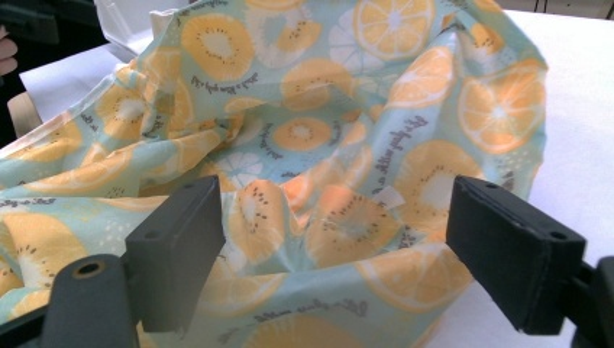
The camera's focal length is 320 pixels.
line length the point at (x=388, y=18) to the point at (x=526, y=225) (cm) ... 18
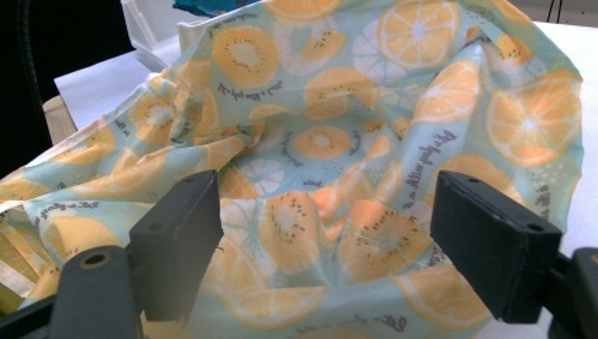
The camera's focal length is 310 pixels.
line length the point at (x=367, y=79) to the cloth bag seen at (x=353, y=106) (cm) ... 2
